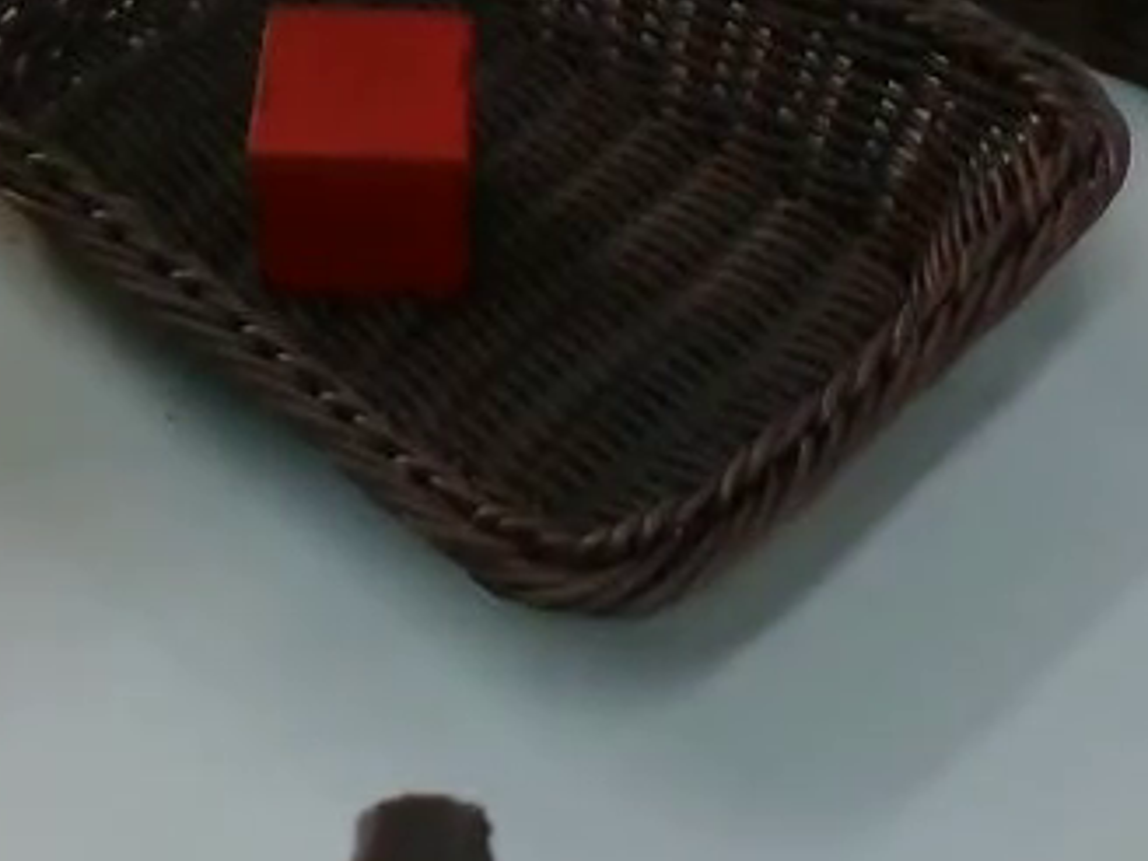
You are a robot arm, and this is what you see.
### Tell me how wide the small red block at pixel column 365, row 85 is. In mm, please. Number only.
50

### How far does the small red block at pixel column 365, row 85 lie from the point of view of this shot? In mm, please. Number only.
491

